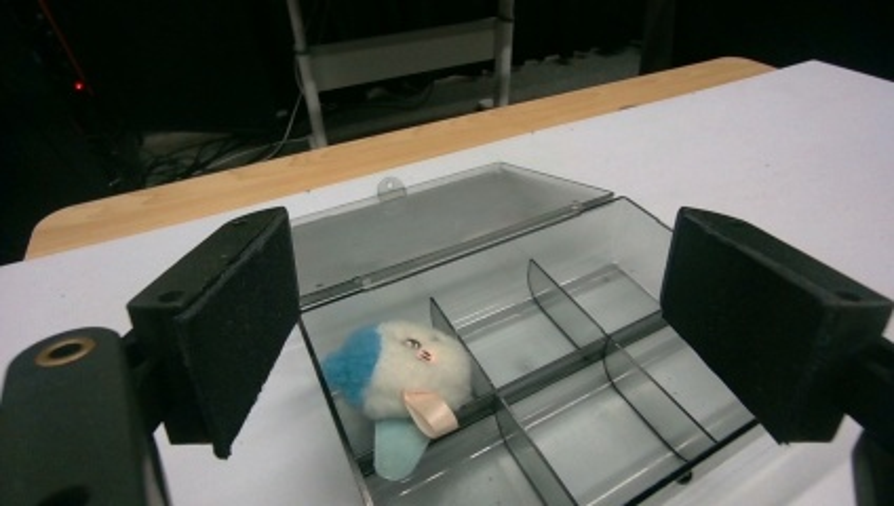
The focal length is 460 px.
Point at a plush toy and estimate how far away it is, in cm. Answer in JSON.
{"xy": [399, 370], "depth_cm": 16.5}
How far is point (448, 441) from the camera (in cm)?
18.7
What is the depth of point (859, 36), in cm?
79.0
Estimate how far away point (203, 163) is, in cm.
179.9
